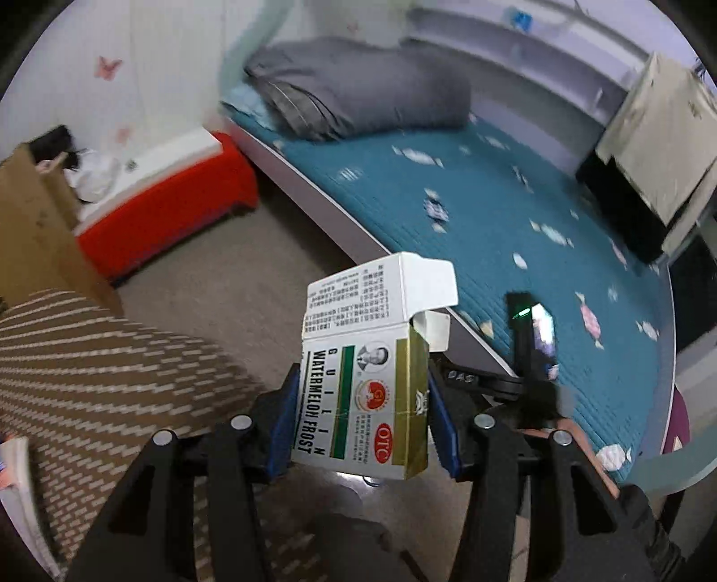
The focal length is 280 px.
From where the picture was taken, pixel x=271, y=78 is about 715 mm away.
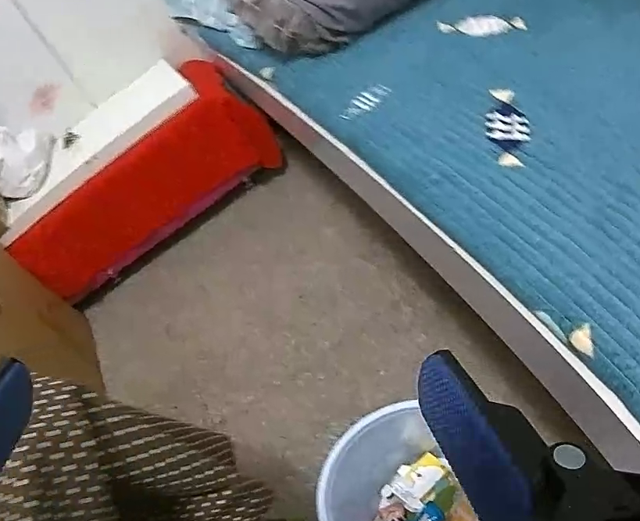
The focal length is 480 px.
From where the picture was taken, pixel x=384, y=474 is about 765 mm away.
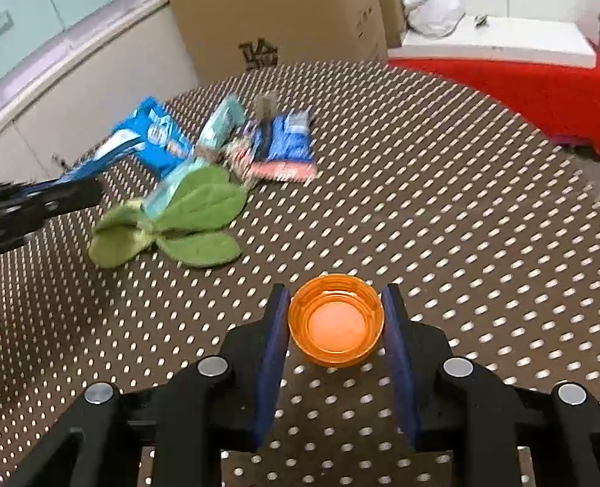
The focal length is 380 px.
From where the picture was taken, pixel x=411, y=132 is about 282 mm away.
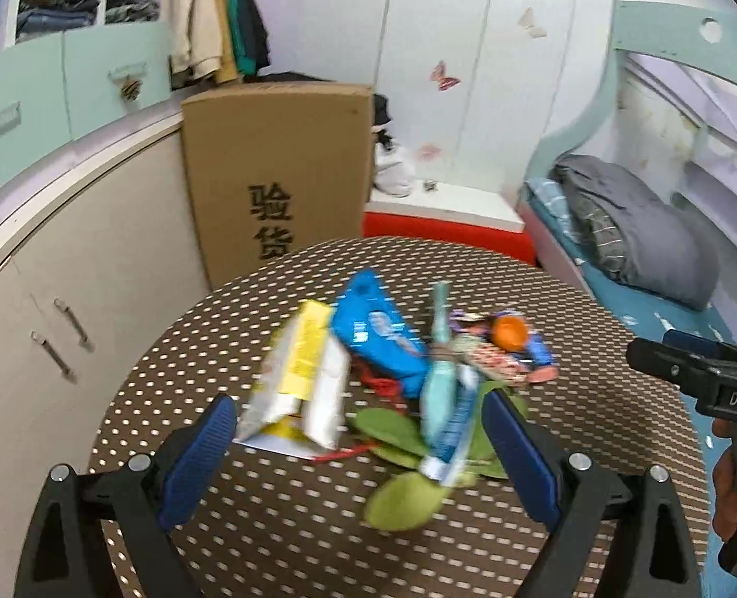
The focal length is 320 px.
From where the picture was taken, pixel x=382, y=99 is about 1053 mm away.
